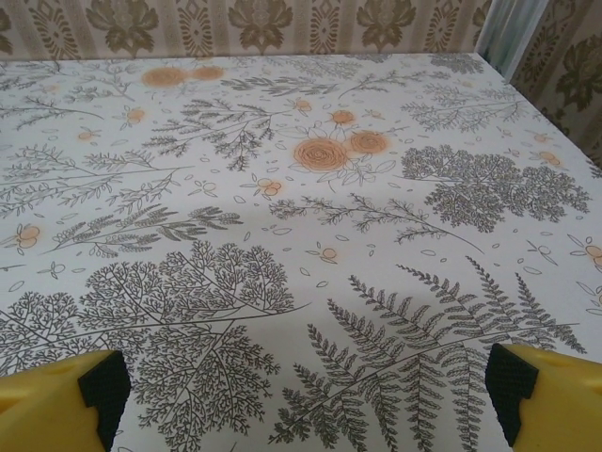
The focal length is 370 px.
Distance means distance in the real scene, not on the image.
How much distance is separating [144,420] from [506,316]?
17.9 centimetres

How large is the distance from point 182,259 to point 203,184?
6.3 cm

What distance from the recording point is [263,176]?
25.5 centimetres

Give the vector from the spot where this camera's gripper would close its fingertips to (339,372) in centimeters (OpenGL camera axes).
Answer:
(1.5, -3.1, -7.4)

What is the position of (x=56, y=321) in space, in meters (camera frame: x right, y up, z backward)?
(-0.120, -0.047, -0.177)

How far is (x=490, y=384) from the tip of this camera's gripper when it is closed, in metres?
0.047

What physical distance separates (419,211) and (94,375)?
20.5 centimetres

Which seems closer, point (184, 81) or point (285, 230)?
point (285, 230)

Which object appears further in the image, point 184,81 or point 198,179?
point 184,81

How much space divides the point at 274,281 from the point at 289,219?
0.046 metres

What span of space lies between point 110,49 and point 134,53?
0.024 meters

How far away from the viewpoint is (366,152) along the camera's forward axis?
0.280 m

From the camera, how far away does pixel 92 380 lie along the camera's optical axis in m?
0.080

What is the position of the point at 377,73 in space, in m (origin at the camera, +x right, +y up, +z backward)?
(0.074, 0.152, -0.367)

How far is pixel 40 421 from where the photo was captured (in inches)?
2.55

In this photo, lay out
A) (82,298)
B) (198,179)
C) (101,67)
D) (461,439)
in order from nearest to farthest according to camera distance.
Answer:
(461,439)
(82,298)
(198,179)
(101,67)

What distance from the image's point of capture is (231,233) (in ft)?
0.721

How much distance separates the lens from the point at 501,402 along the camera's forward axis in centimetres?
8.9

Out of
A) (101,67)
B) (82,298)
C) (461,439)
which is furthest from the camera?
(101,67)

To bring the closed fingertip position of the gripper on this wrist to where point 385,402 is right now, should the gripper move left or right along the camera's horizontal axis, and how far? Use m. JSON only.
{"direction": "right", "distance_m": 0.034}

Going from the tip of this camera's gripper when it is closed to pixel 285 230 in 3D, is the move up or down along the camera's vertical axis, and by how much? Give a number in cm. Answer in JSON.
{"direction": "up", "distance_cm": 3.3}

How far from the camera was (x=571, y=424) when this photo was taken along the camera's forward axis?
67mm

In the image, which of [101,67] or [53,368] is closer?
[53,368]

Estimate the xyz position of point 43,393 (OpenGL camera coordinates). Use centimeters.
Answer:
(-4.9, -3.2, -6.9)

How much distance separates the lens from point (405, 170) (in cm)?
26.6

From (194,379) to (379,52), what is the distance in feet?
1.371

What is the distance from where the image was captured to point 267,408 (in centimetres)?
15.6
